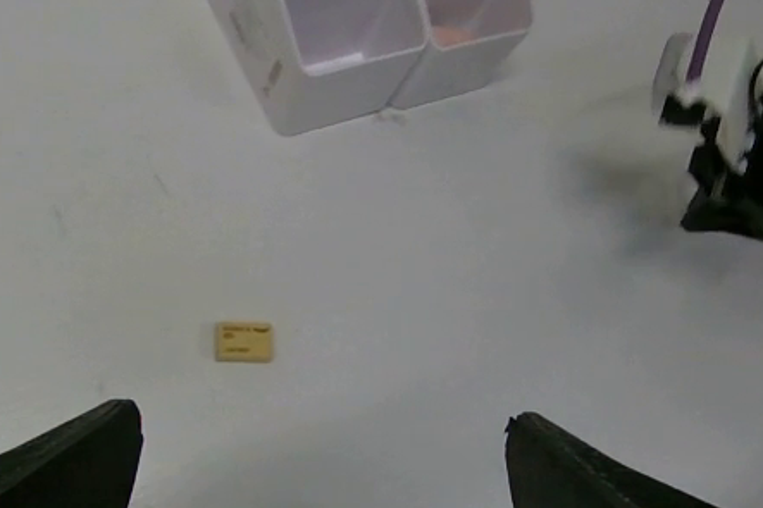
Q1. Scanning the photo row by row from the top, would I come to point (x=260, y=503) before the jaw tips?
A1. No.

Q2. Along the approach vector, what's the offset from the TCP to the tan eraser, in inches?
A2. Along the tool axis, the tan eraser sits beyond the tool tip by 6.8 inches.

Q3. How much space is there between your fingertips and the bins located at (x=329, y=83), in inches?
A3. Distance from the claw tips to the bins is estimated at 12.4 inches.

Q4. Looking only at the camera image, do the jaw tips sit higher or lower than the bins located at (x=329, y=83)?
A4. In the camera image, the jaw tips appear lower than the bins located at (x=329, y=83).

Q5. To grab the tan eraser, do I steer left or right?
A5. The lateral correction needed for the tan eraser is to the left.

